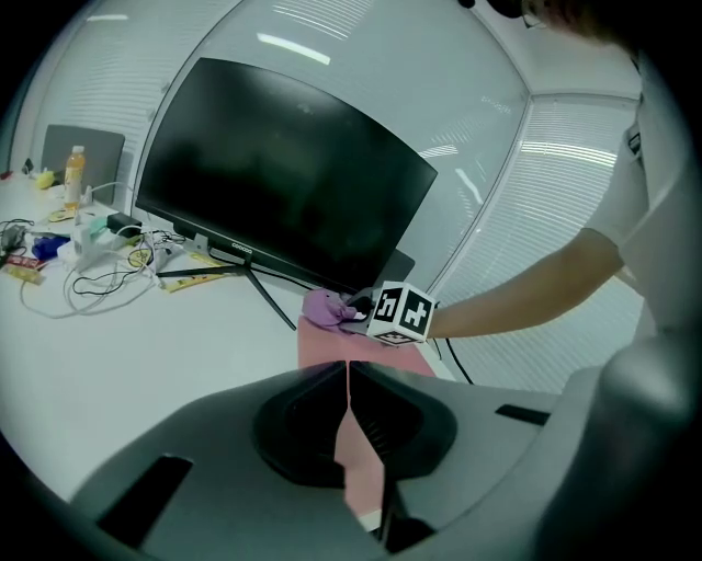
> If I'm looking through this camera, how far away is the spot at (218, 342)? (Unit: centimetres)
about 22.4cm
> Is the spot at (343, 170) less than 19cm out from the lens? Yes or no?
no
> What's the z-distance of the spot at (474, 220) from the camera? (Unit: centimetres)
about 65.3cm
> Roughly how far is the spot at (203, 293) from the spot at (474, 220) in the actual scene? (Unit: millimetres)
about 1026mm
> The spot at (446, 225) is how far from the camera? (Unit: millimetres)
about 636mm
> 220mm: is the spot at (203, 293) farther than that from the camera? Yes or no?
yes
